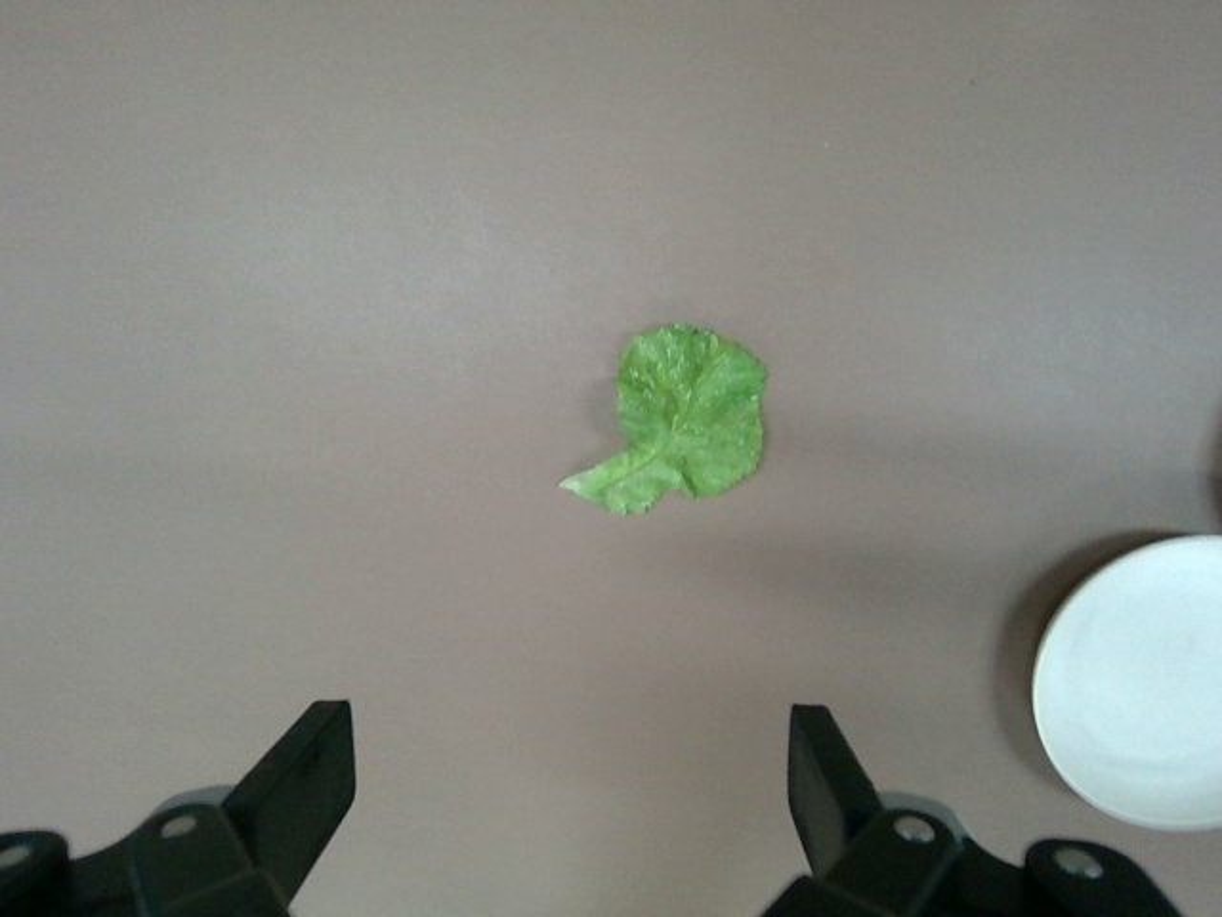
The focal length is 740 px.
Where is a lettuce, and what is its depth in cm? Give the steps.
Location: (680, 419)
Opposite edges: (641, 513), (723, 338)
Apparent span = sqrt((723 - 641)^2 + (513 - 338)^2) = 193 px
Actual span: about 14.4 cm
Depth = focal length * actual span / apparent span = 740 * 14.4 / 193 = 55.2 cm
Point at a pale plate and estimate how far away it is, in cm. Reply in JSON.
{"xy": [1142, 684], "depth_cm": 55.9}
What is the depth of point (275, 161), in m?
0.54
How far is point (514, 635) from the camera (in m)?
0.59
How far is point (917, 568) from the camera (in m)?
0.56
